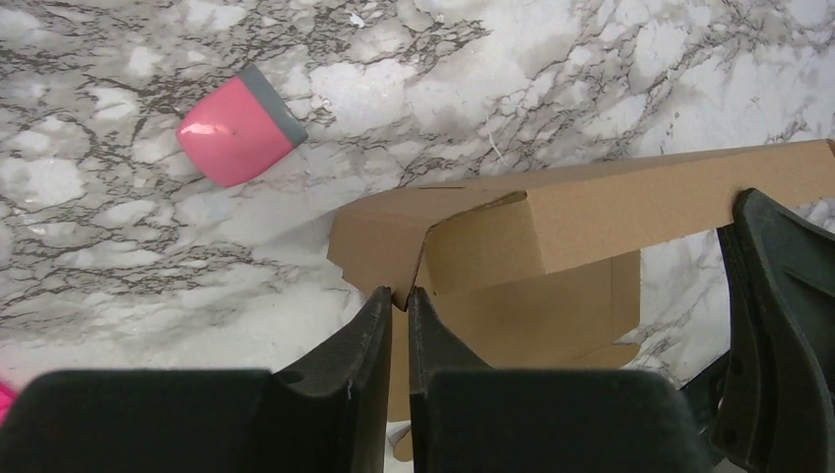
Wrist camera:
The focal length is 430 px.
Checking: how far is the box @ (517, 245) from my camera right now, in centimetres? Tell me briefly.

The box @ (517, 245) appears at a camera distance of 14.7 cm.

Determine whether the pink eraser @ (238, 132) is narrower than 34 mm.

No

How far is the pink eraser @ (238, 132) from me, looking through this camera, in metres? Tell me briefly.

Along the camera's viewing axis, the pink eraser @ (238, 132) is 0.204 m out.

